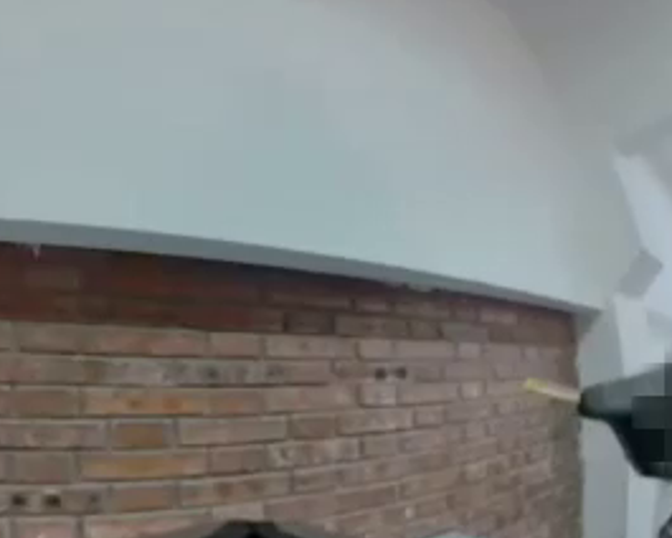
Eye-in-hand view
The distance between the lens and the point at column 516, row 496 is one hundred eight centimetres.
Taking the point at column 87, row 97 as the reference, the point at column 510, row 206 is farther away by sixty-five centimetres.
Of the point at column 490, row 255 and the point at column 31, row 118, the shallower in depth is the point at column 31, row 118.
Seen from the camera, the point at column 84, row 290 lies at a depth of fifty-nine centimetres.
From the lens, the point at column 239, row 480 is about sixty-three centimetres away.
